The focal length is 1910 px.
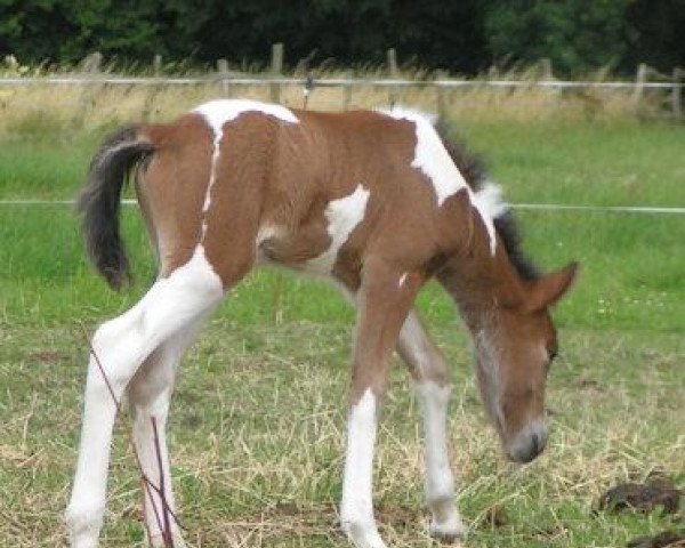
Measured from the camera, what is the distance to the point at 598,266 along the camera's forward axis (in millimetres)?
13430

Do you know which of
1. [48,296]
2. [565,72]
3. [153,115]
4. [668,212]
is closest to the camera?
[48,296]

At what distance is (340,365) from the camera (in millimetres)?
10195

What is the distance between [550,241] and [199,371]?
4.71 meters

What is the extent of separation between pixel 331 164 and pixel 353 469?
1.02 metres

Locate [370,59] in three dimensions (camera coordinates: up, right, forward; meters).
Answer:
(5.21, 0.68, 46.44)

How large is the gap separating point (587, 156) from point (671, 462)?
55.2 ft

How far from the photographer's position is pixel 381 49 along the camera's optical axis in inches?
1834

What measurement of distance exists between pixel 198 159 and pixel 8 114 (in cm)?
1699

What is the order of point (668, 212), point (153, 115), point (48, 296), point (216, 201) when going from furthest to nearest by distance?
point (153, 115), point (668, 212), point (48, 296), point (216, 201)

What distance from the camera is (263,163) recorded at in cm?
626

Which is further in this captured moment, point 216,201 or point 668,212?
point 668,212

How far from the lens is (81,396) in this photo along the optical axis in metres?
9.13

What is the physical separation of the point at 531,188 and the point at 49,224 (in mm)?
6005

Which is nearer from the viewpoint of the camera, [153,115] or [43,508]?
[43,508]

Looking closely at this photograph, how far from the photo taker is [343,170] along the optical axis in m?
6.43

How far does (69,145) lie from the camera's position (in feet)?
70.9

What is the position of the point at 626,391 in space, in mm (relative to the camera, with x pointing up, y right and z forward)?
(-603, 1463, 9844)

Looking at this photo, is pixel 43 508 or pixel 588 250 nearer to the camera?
pixel 43 508

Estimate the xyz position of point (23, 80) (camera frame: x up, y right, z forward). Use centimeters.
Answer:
(201, -331, 1983)

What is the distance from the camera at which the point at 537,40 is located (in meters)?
43.2

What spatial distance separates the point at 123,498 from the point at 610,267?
703 centimetres

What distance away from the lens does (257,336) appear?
10938mm
